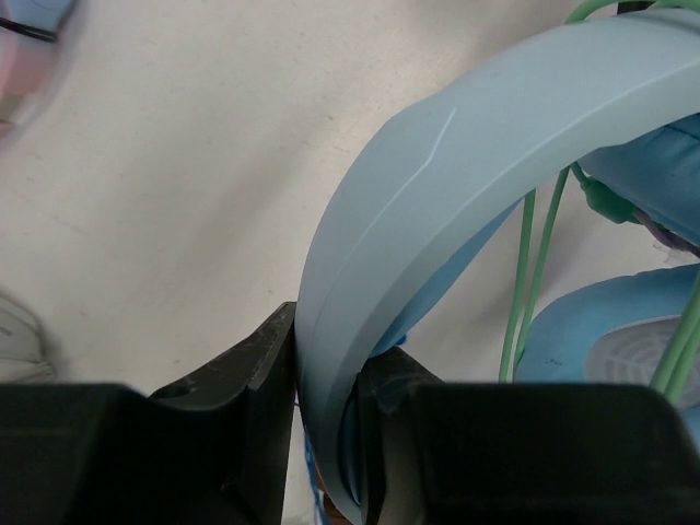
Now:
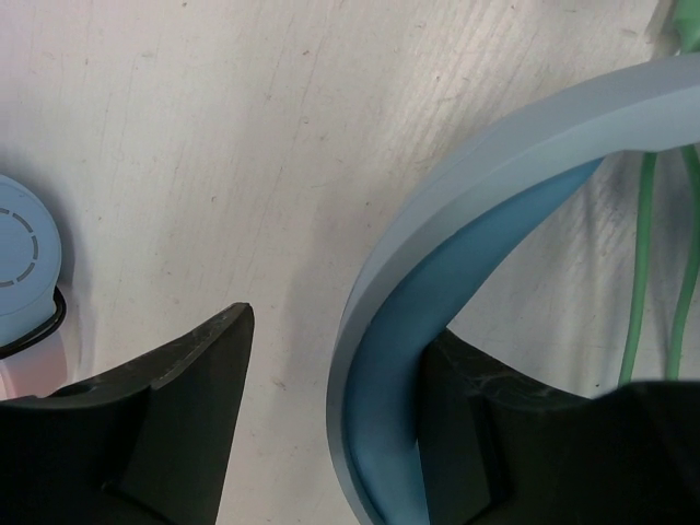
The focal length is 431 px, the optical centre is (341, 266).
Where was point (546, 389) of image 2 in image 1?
on the gripper
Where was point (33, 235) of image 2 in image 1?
out of view
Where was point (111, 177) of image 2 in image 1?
out of view
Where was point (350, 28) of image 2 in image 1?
out of view
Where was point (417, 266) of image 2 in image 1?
moved
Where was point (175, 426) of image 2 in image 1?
on the gripper
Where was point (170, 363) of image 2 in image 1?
on the gripper
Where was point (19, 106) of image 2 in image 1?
out of view
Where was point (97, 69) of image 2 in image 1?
out of view
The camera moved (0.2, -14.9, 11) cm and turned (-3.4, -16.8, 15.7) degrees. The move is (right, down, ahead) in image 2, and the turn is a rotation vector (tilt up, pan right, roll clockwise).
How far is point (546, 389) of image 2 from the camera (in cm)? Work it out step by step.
Same point in image 1: it moves with the camera, so can't triangulate
Estimated depth: about 7.7 cm
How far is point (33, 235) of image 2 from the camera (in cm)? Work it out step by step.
Same point in image 1: out of view, so can't triangulate
Estimated depth: about 19.0 cm
